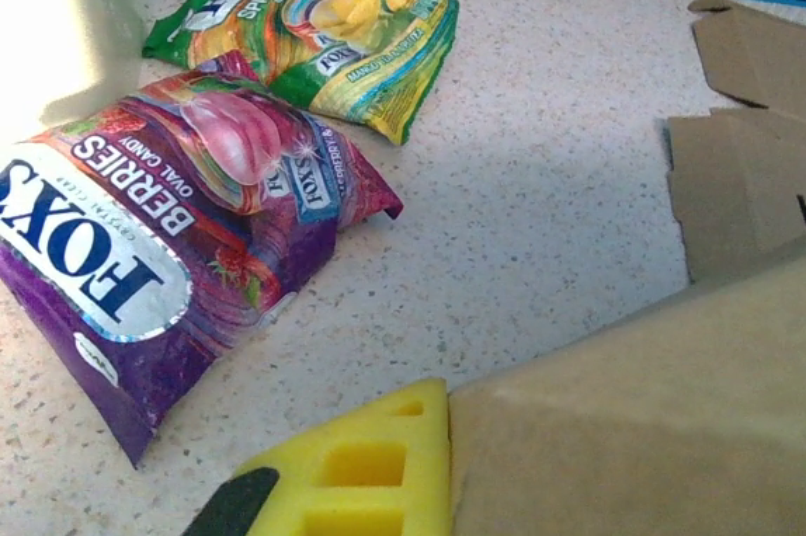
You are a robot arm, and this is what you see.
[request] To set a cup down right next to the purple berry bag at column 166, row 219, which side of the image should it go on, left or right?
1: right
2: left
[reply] 2
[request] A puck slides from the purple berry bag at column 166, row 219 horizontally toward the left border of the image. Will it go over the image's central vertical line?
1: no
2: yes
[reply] 1
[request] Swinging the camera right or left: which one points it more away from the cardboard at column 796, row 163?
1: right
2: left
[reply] 2
